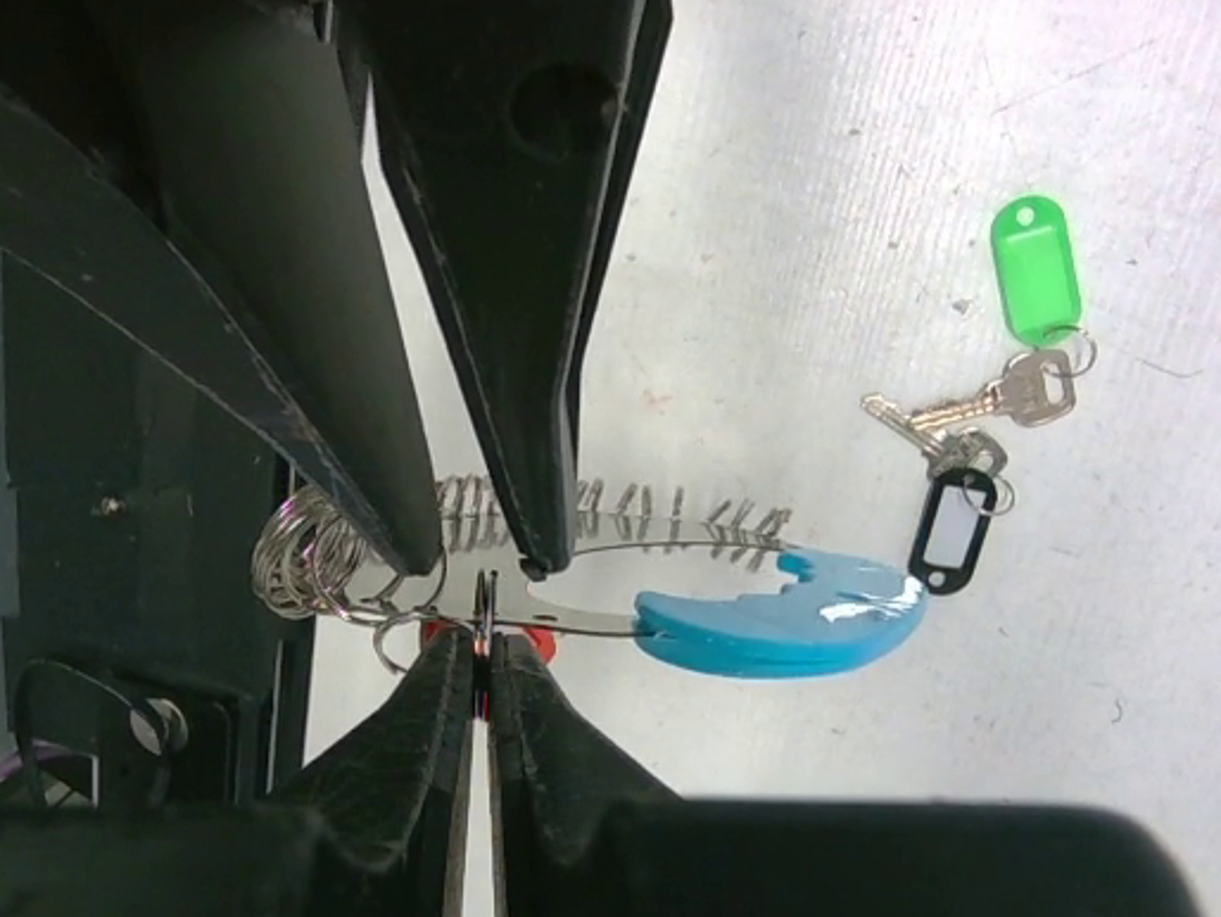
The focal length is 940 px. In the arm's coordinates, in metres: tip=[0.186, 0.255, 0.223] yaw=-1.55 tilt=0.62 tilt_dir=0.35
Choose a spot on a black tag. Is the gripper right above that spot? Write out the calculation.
Black tag: pixel (956, 535)
Where the gripper would land: (620, 426)
Offset right in the image ≈ 0.123 m
Offset up in the image ≈ -0.034 m
Image right, in the arm's axes = (cos(yaw), sin(yaw)) = (cos(-1.55), sin(-1.55)) = (0.021, -1.000)
Image up, in the arm's axes = (-sin(yaw), cos(yaw)) = (1.000, 0.021)
Move = offset right · image right + offset up · image up = 0.123 · (0.021, -1.000) + (-0.034) · (1.000, 0.021) = (-0.031, -0.124) m
Goal = tip + move = (0.186, 0.255) + (-0.031, -0.124) = (0.155, 0.131) m
Length of the move = √((-0.031)² + (-0.124)²) = 0.128 m
Lined up (within 0.02 m)? 0.128 ≥ 0.02, so no
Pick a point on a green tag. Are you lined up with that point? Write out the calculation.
Green tag: pixel (1034, 269)
Where the gripper would land: (620, 426)
Offset right in the image ≈ 0.135 m
Offset up in the image ≈ 0.059 m
Image right, in the arm's axes = (cos(yaw), sin(yaw)) = (cos(-1.55), sin(-1.55)) = (0.021, -1.000)
Image up, in the arm's axes = (-sin(yaw), cos(yaw)) = (1.000, 0.021)
Move = offset right · image right + offset up · image up = 0.135 · (0.021, -1.000) + 0.059 · (1.000, 0.021) = (0.062, -0.134) m
Goal = tip + move = (0.186, 0.255) + (0.062, -0.134) = (0.248, 0.121) m
Length of the move = √(0.062² + (-0.134)²) = 0.148 m
Lined up (within 0.02 m)? 0.148 ≥ 0.02, so no
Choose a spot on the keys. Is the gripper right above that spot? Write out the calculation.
Keys: pixel (979, 407)
Where the gripper would land: (620, 426)
Offset right in the image ≈ 0.125 m
Offset up in the image ≈ 0.012 m
Image right, in the arm's axes = (cos(yaw), sin(yaw)) = (cos(-1.55), sin(-1.55)) = (0.021, -1.000)
Image up, in the arm's axes = (-sin(yaw), cos(yaw)) = (1.000, 0.021)
Move = offset right · image right + offset up · image up = 0.125 · (0.021, -1.000) + 0.012 · (1.000, 0.021) = (0.015, -0.125) m
Goal = tip + move = (0.186, 0.255) + (0.015, -0.125) = (0.201, 0.130) m
Length of the move = √(0.015² + (-0.125)²) = 0.126 m
Lined up (within 0.02 m)? 0.126 ≥ 0.02, so no
